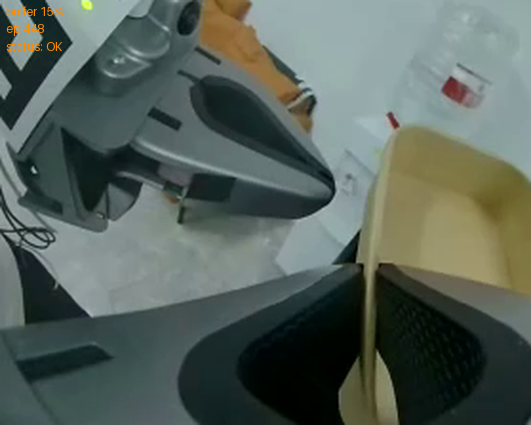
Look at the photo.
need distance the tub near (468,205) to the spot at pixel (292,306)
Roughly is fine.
139 millimetres
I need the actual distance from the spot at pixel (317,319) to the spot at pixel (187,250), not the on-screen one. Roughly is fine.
1299 millimetres
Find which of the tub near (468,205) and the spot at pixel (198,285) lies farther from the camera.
the spot at pixel (198,285)
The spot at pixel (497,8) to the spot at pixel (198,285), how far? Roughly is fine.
1531 millimetres
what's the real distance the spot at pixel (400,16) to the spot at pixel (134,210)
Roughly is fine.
1410 millimetres
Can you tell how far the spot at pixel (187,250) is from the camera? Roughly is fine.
1339 millimetres
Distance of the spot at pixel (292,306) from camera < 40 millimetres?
no
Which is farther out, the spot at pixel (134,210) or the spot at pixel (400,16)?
the spot at pixel (134,210)
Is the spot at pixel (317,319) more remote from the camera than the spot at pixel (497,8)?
no
